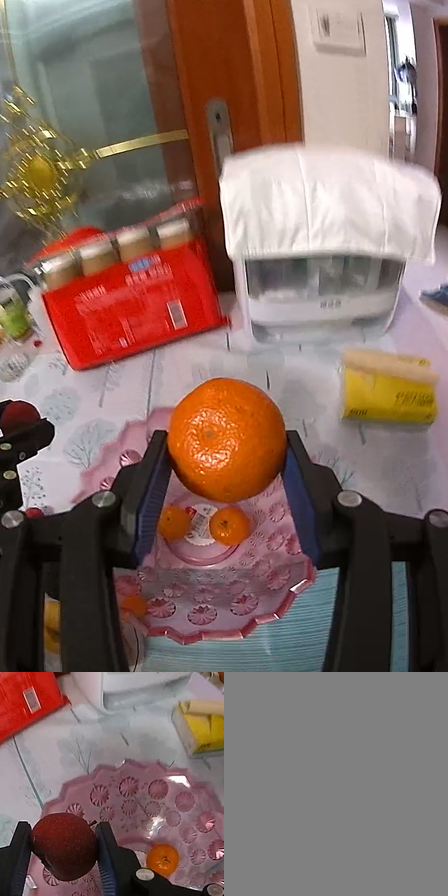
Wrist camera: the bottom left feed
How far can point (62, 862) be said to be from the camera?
0.102m

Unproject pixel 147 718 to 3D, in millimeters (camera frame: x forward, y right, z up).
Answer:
(470, 74, 130)

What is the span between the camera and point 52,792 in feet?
1.216

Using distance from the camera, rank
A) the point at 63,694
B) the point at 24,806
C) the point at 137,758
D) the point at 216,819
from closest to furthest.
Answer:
the point at 216,819 → the point at 24,806 → the point at 137,758 → the point at 63,694

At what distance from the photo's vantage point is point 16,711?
37.6 cm

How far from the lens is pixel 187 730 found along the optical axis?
0.415 meters

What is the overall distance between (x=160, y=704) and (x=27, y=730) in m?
0.288

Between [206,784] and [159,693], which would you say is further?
[159,693]

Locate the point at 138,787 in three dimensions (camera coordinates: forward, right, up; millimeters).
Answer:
(340, 38, -5)

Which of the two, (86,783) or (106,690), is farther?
(106,690)

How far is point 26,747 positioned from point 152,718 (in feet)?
0.844

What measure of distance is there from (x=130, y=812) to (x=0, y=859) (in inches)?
10.65

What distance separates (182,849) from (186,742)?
198 mm

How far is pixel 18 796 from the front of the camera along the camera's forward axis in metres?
0.360

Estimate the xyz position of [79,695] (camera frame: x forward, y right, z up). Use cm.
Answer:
(49.0, -6.6, 19.1)

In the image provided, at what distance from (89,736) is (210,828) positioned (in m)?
0.264

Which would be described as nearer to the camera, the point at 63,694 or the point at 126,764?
the point at 126,764

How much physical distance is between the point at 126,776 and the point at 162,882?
10.14 inches

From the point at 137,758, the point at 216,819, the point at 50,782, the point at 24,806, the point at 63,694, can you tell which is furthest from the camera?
the point at 63,694

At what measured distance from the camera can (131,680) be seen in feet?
1.255

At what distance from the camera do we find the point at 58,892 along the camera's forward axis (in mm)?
259

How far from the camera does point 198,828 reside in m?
0.326

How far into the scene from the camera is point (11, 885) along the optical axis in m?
0.072
